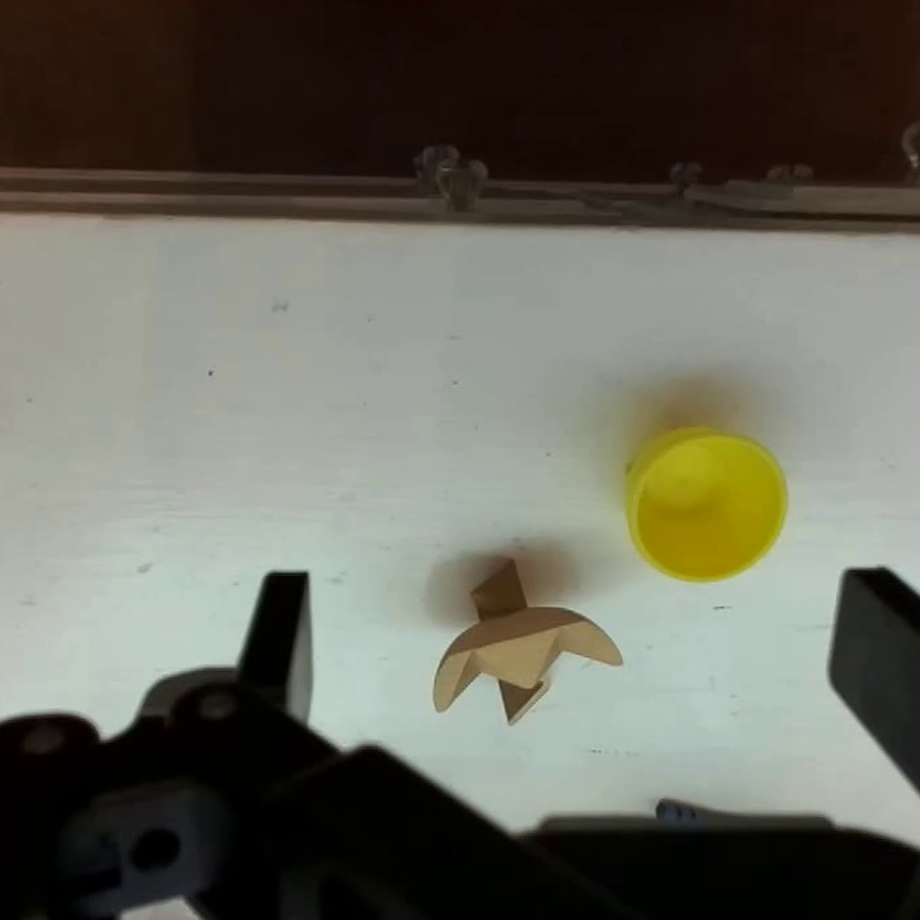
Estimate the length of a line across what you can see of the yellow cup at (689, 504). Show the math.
True span ≈ 5.7 cm
Edge pixels: (627, 504), (786, 504)
Span in the image = 786 - 627 = 159 px
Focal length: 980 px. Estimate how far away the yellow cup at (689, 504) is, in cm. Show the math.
Depth = focal length * true span / span in the image = 980 * 5.7 / 159 = 35.1 cm
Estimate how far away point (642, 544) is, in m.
0.36
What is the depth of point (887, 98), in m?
1.14
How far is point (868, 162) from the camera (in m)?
1.16
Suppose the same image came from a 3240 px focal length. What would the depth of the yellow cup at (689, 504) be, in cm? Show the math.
Depth = focal length * true span / span in the image = 3240 * 5.7 / 159 = 116.2 cm
